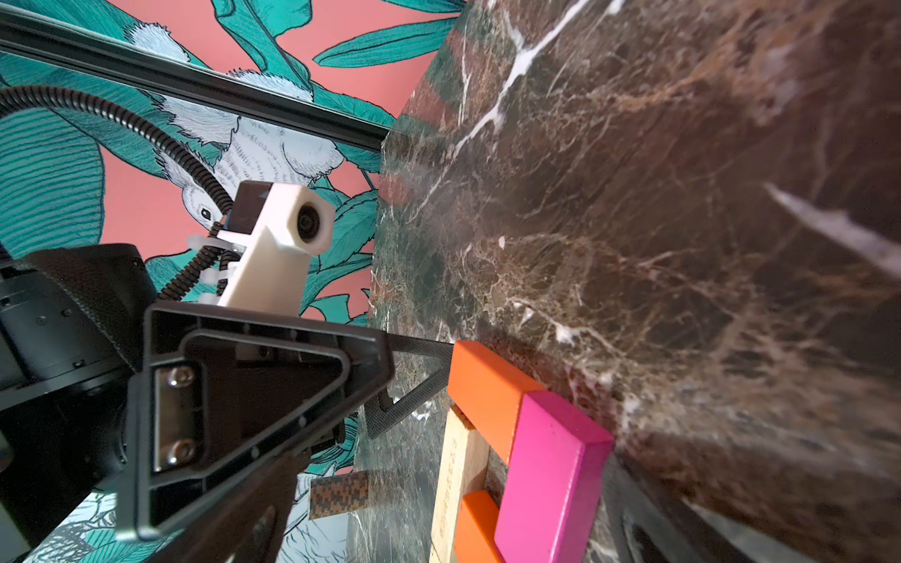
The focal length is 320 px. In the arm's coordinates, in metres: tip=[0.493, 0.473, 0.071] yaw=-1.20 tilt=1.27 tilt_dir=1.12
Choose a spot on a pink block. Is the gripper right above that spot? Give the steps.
Pink block: at (561, 444)
Going straight down, the gripper lands at: (536, 461)
Gap right in the image ≈ 0.012 m
Gap up in the image ≈ 0.007 m
Image right, in the arm's axes = (cos(yaw), sin(yaw)) = (cos(-1.20), sin(-1.20)) = (0.362, -0.932)
Image up, in the arm's axes = (-sin(yaw), cos(yaw)) = (0.932, 0.362)
Move = gap right × image right + gap up × image up = 0.012 × (0.362, -0.932) + 0.007 × (0.932, 0.362) = (0.011, -0.009) m
Goal = tip + move = (0.493, 0.473) + (0.011, -0.009) = (0.504, 0.464) m
Length of the move = √(0.011² + (-0.009)²) = 0.014 m
Lined up (within 0.02 m)? 0.014 < 0.02, so yes
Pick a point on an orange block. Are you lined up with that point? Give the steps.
Orange block: at (489, 388)
Going straight down, the gripper lands at: (536, 461)
Gap right in the image ≈ -0.026 m
Gap up in the image ≈ 0.023 m
Image right, in the arm's axes = (cos(yaw), sin(yaw)) = (cos(-1.20), sin(-1.20)) = (0.362, -0.932)
Image up, in the arm's axes = (-sin(yaw), cos(yaw)) = (0.932, 0.362)
Move = gap right × image right + gap up × image up = -0.026 × (0.362, -0.932) + 0.023 × (0.932, 0.362) = (0.012, 0.033) m
Goal = tip + move = (0.493, 0.473) + (0.012, 0.033) = (0.505, 0.506) m
Length of the move = √(0.012² + 0.033²) = 0.035 m
Lined up (within 0.02 m)? 0.035 ≥ 0.02, so no
